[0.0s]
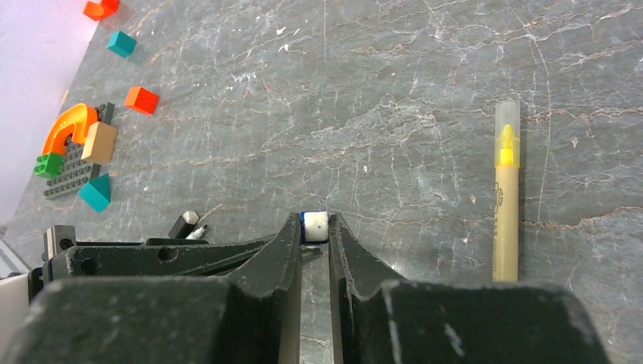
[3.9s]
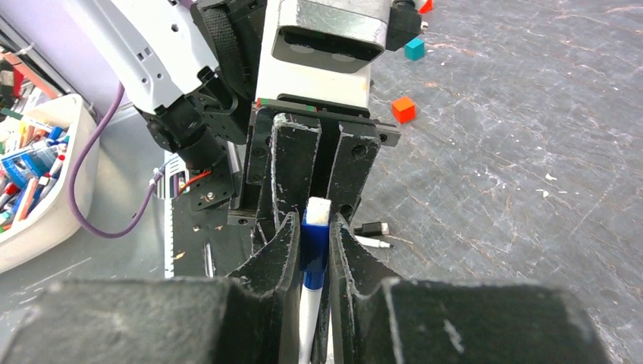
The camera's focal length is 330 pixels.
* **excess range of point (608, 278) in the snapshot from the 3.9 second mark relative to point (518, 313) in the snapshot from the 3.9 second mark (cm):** 27
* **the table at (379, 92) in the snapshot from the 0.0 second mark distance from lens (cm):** 24
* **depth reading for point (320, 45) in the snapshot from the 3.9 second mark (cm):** 14
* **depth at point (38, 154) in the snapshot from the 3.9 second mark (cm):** 56
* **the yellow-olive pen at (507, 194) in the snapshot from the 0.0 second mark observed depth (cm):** 17
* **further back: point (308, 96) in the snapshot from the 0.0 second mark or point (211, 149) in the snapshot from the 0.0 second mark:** point (211, 149) in the snapshot from the 0.0 second mark
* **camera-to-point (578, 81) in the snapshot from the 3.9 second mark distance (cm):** 45
